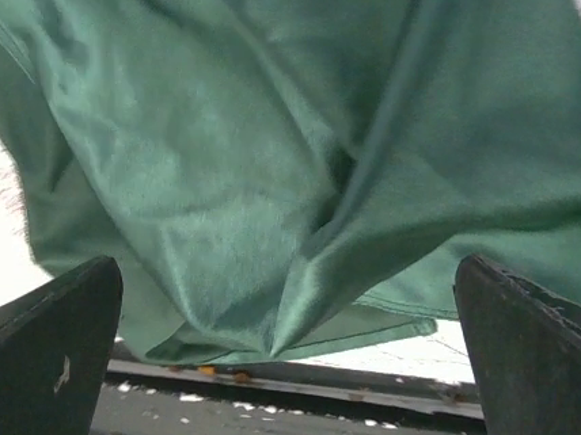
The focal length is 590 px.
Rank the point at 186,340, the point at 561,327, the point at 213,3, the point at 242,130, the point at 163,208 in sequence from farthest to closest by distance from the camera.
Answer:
the point at 186,340 > the point at 163,208 > the point at 242,130 > the point at 213,3 > the point at 561,327

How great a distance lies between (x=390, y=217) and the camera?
179 millimetres

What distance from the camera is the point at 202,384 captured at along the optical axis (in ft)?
1.143

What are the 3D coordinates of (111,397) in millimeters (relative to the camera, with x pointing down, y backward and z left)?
(115, -379, 114)

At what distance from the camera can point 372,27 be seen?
0.631 feet

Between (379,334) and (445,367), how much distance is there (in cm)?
3.6

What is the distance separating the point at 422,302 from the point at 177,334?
12.1cm

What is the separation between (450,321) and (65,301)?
0.194 metres

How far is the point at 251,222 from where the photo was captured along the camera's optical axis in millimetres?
239

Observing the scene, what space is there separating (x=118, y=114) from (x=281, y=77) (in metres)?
0.076

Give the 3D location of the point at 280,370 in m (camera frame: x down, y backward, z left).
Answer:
(0.083, -0.321, 0.006)

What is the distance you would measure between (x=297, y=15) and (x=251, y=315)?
125 mm

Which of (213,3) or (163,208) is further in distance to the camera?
(163,208)

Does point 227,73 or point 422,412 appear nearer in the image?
point 227,73

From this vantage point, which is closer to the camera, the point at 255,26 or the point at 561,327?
the point at 561,327

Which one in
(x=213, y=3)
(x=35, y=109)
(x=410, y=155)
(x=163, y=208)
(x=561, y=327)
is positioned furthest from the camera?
(x=35, y=109)

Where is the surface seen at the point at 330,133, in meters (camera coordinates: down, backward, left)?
(-0.030, -0.206, -0.014)

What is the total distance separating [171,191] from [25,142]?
0.086 metres

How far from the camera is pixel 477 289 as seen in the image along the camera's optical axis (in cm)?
13.2

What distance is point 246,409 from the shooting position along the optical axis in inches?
13.43

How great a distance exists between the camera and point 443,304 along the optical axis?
0.255 meters

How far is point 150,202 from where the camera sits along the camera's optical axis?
9.77 inches

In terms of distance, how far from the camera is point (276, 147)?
0.733 feet
